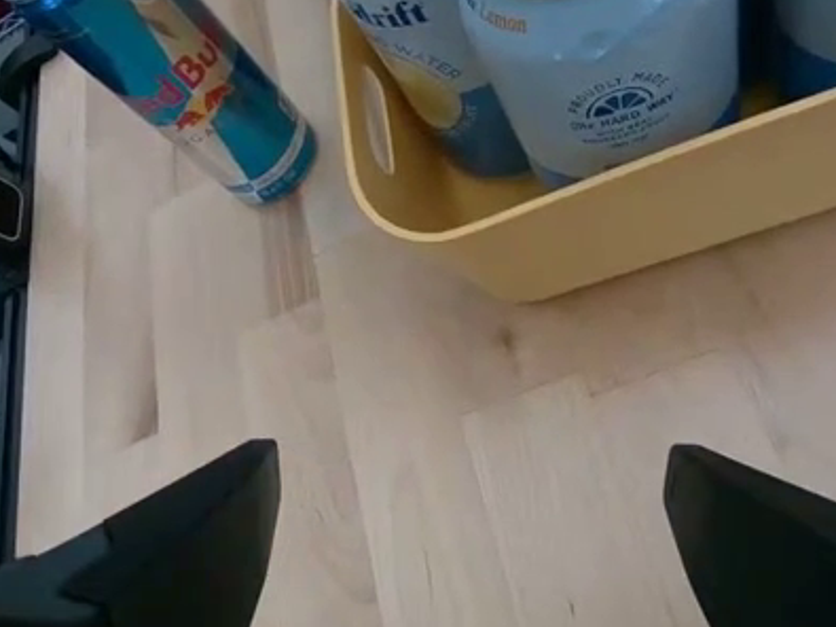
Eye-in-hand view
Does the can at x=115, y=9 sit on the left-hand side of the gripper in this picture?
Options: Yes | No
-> Yes
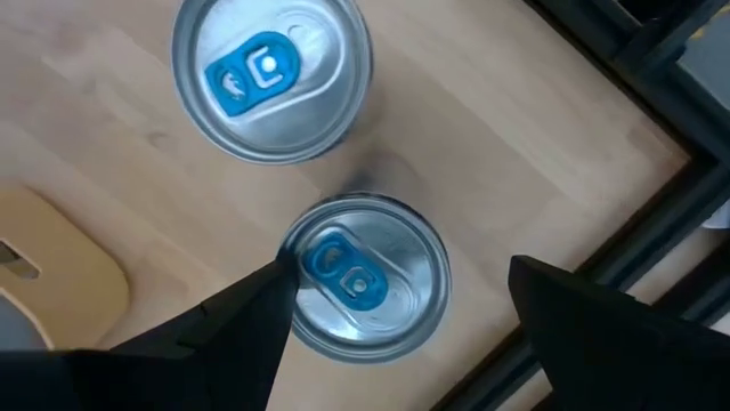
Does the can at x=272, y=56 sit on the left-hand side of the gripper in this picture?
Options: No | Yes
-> Yes
